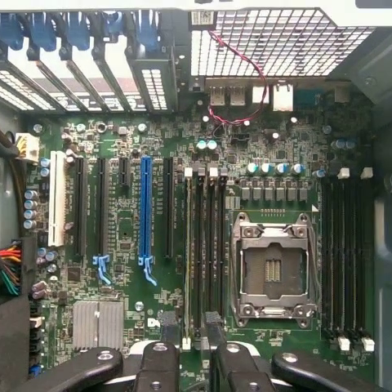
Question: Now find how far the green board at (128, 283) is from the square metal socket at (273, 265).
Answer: 134 millimeters

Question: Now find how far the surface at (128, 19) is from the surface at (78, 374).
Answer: 181 millimeters

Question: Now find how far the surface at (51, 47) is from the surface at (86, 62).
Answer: 21 millimeters

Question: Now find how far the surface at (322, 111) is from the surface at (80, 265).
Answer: 267 millimeters

